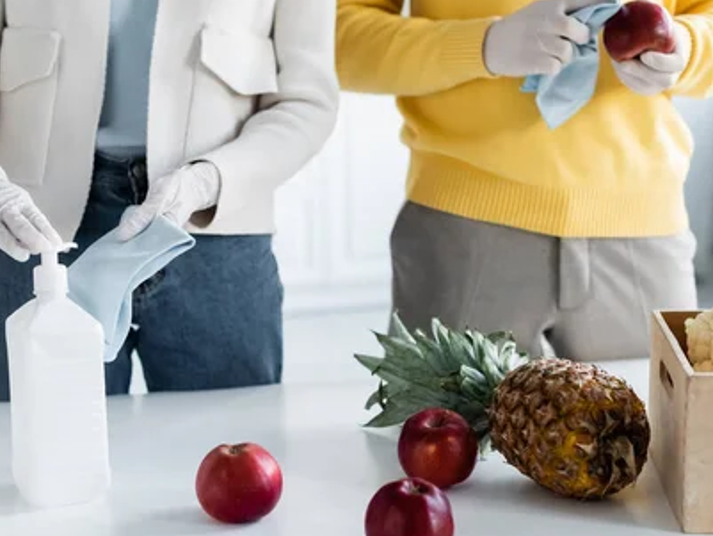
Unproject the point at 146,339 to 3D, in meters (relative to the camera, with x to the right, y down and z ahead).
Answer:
(-0.25, 0.08, 1.52)

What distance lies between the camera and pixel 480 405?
1.21 meters

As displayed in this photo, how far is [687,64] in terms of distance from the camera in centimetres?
157

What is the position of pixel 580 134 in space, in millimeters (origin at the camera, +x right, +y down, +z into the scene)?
(278, -166, 1609)

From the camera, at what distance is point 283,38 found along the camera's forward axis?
4.92 ft

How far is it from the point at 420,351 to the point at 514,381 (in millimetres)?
149

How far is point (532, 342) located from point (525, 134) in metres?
0.27

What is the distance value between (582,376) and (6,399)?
0.73 metres

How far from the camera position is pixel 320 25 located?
1.50 metres

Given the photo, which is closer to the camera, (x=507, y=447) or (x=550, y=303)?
(x=507, y=447)

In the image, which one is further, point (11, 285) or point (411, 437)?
point (11, 285)

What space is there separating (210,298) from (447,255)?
34 centimetres

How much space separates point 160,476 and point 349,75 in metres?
0.76

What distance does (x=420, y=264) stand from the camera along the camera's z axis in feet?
5.65

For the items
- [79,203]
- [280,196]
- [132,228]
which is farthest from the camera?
[280,196]

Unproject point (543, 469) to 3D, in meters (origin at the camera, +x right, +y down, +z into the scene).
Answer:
(0.16, 0.17, 1.08)

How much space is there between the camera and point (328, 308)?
4.14 meters

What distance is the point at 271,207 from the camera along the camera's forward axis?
5.08ft

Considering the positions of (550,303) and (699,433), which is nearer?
(699,433)

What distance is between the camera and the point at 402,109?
1.76 m

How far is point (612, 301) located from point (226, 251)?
50cm

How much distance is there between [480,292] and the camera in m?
1.66

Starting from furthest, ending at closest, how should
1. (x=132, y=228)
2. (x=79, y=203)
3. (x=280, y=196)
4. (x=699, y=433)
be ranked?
(x=280, y=196), (x=79, y=203), (x=132, y=228), (x=699, y=433)
